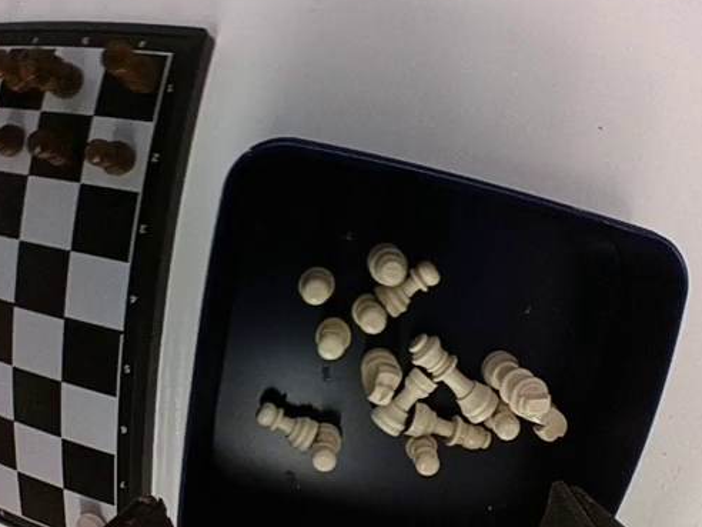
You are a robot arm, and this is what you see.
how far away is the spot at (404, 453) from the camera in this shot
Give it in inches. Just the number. 9.0
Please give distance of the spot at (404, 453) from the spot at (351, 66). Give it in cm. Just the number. 18.6
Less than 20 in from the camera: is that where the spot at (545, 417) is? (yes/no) yes
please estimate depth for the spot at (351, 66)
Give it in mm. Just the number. 215
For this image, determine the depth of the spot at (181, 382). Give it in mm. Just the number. 225
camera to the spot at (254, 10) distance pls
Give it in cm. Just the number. 21.2
